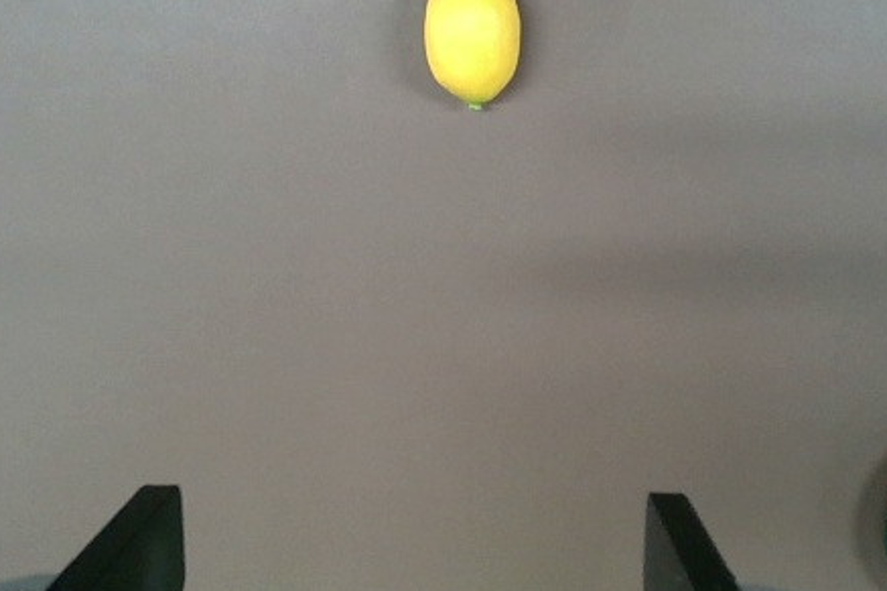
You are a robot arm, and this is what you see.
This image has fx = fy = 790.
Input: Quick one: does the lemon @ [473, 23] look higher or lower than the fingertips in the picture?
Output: The lemon @ [473, 23] is higher in the picture.
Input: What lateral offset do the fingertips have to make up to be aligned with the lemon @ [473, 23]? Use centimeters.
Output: 1.5 centimeters right, approximately.
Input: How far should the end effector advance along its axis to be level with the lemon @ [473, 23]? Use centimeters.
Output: The lemon @ [473, 23] is 33.5 centimeters ahead.
